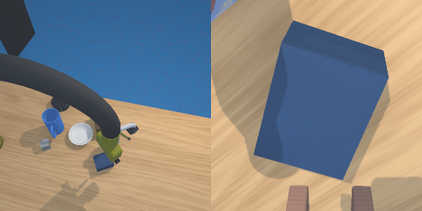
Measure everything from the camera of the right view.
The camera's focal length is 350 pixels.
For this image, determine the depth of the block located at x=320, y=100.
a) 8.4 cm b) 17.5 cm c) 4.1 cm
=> b
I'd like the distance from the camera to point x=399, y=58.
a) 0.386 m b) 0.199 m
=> b
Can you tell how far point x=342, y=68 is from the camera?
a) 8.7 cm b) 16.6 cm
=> b
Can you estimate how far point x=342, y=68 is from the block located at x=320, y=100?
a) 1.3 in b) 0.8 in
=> b
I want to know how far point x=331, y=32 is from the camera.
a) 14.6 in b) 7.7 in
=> b
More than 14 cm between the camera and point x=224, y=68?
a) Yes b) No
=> a
